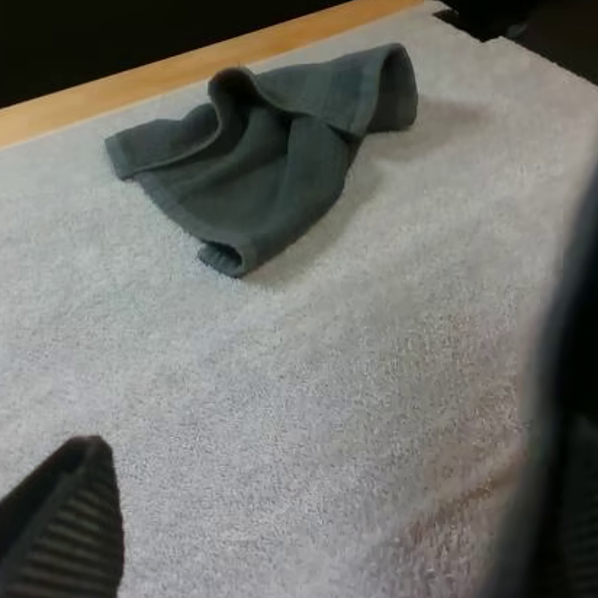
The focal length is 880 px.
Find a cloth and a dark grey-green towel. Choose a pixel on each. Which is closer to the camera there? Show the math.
Cloth: at (308, 417), depth ≈ 49.7 cm
Dark grey-green towel: at (247, 170), depth ≈ 65.6 cm
Depths: 49.7 < 65.6
Closer to the camera: cloth
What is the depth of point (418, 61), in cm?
80.3
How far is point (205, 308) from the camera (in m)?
0.559
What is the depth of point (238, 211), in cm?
61.9
